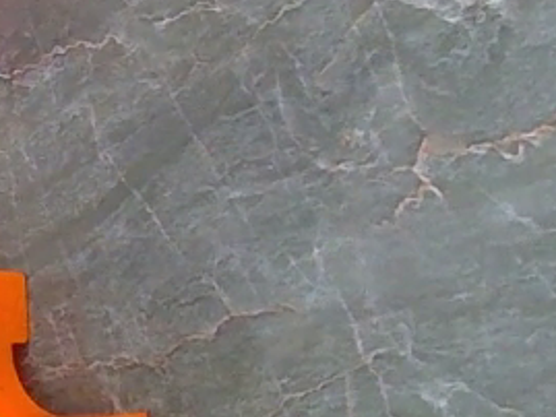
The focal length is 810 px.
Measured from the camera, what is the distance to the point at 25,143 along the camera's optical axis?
181 mm

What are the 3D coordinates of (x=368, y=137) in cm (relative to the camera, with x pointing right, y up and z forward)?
(1.5, 1.2, 14.3)

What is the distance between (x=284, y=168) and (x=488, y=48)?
40mm

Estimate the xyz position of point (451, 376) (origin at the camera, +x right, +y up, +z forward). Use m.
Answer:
(0.027, -0.027, 0.131)

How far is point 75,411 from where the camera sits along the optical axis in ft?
0.542

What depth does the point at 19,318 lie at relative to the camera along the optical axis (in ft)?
0.565

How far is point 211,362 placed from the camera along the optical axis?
151 mm

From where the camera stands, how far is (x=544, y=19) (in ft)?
0.432

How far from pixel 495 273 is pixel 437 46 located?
0.039m

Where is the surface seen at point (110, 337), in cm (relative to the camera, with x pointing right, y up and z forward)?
(-3.5, -2.7, 16.3)

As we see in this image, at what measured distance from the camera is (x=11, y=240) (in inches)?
7.08

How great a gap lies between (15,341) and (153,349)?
35mm

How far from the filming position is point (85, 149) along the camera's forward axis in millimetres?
173

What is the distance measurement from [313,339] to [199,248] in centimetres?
3.0

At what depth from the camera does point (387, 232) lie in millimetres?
139

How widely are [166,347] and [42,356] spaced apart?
33 millimetres

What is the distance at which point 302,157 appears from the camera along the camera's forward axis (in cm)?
14.8
